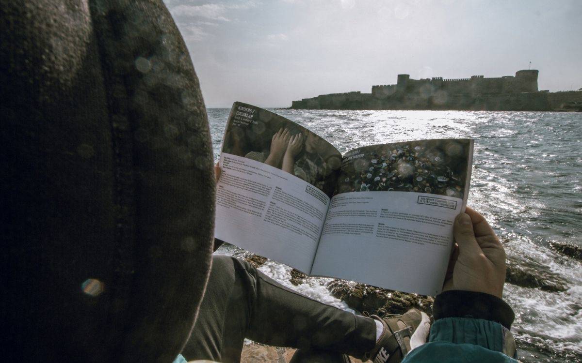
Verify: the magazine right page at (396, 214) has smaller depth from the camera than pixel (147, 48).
nope
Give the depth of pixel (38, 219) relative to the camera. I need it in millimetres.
195 millimetres
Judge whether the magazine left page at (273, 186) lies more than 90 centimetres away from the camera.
nope
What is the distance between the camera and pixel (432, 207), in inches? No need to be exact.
20 inches
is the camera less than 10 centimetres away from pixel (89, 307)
nope
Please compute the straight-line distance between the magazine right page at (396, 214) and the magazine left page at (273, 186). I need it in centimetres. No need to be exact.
18 centimetres
